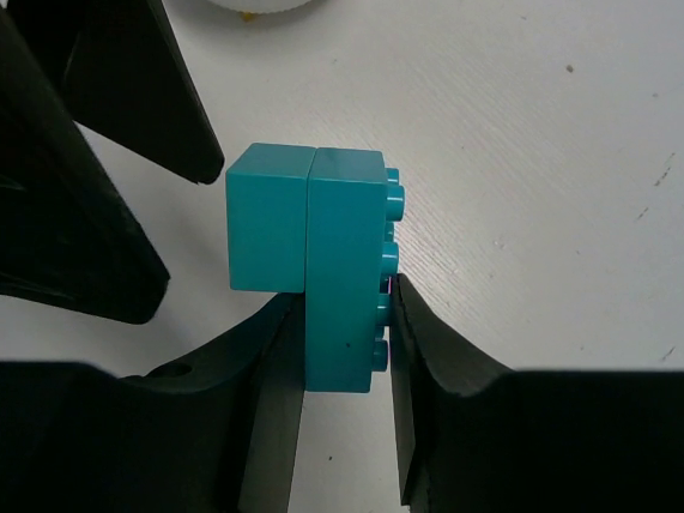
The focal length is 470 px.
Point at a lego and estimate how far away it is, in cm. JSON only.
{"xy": [267, 180], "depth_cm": 11.0}
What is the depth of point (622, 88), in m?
0.375
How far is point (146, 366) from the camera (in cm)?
30.8
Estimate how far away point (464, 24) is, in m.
0.373
